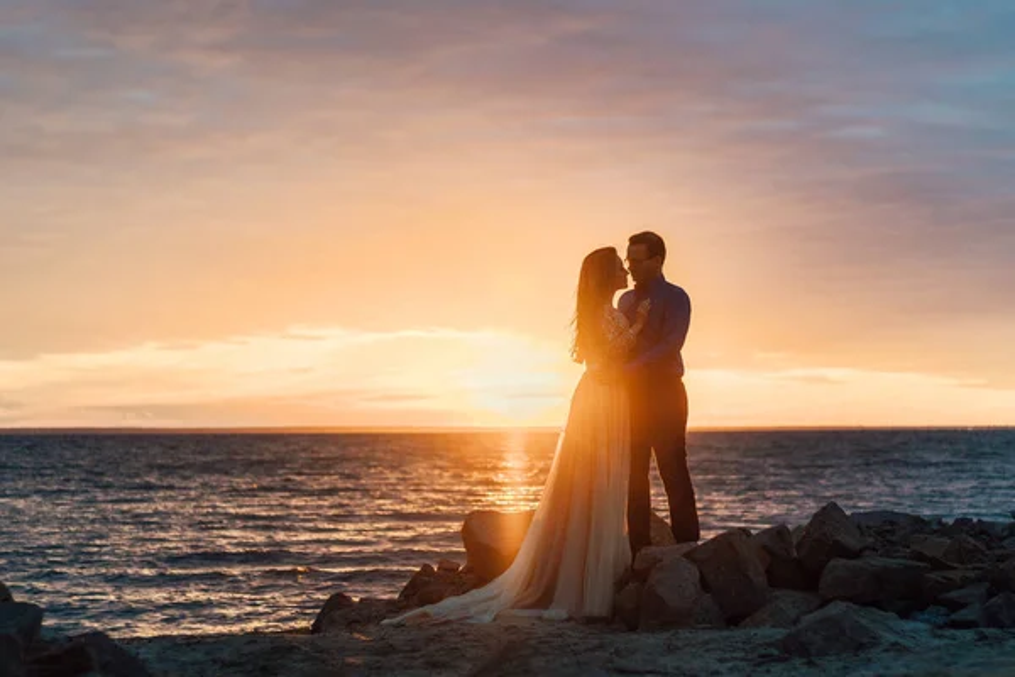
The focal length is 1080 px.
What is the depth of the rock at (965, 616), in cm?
932.8
